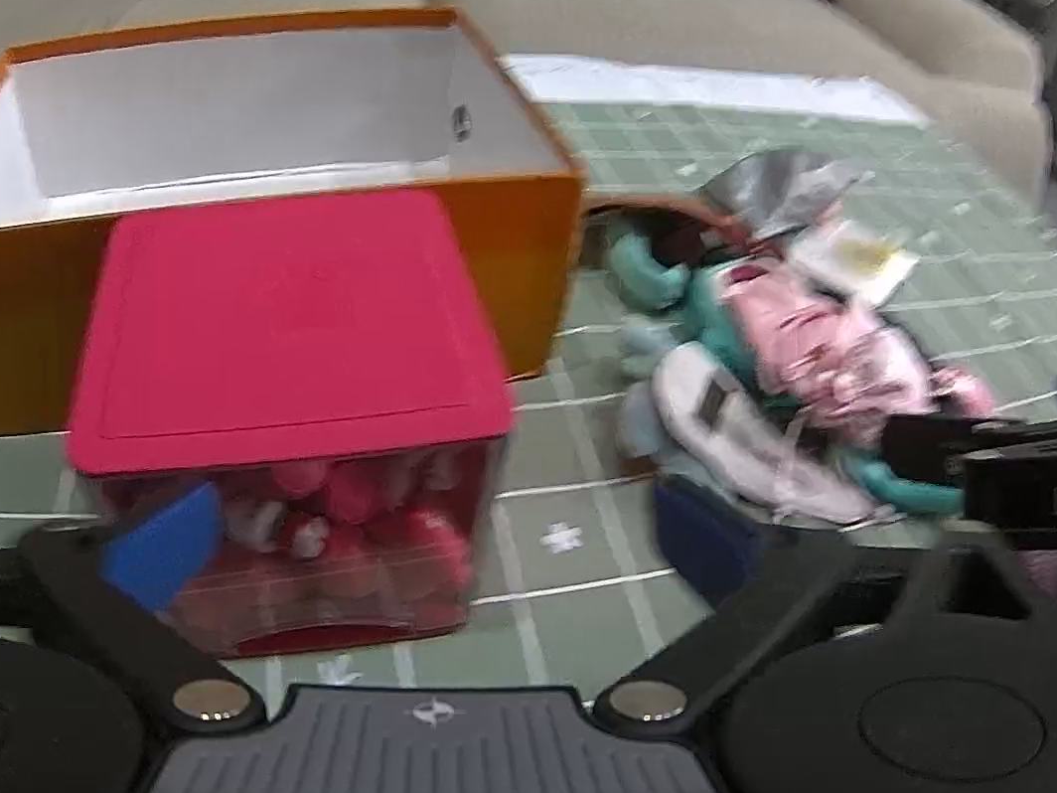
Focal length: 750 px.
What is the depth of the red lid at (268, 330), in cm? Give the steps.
Real size ≈ 11.7 cm
Edge pixels: (85, 347), (483, 312)
Apparent size = √((483 − 85)² + (347 − 312)²) = 400 px
Depth = focal length × real size / apparent size = 750 × 11.7 / 400 = 21.9 cm
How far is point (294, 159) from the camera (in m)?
0.47
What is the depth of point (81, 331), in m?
0.27
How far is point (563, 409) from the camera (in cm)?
34.1
